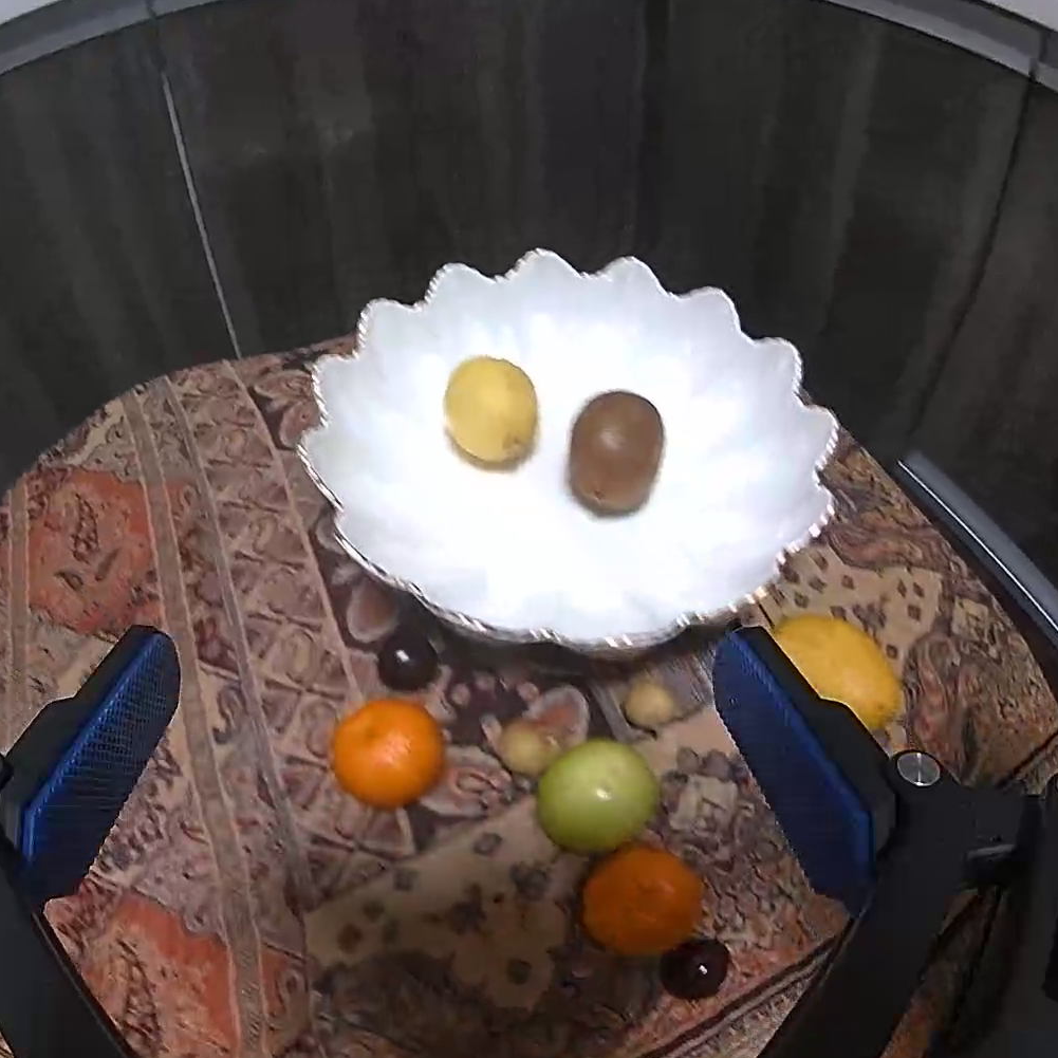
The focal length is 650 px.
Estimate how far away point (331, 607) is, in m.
0.326
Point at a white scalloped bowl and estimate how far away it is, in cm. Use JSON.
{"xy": [503, 556], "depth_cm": 33.7}
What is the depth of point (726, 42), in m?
0.438
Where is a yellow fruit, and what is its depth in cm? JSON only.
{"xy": [843, 665], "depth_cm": 24.2}
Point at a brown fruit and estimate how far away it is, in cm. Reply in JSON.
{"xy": [620, 431], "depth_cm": 31.7}
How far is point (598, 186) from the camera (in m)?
0.632
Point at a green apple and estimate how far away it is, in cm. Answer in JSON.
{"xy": [597, 794], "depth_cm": 21.6}
